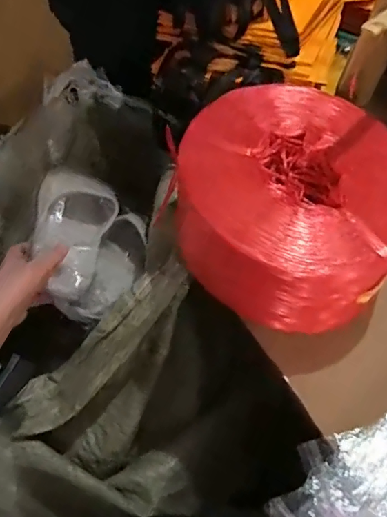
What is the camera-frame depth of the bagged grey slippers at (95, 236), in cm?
69.4
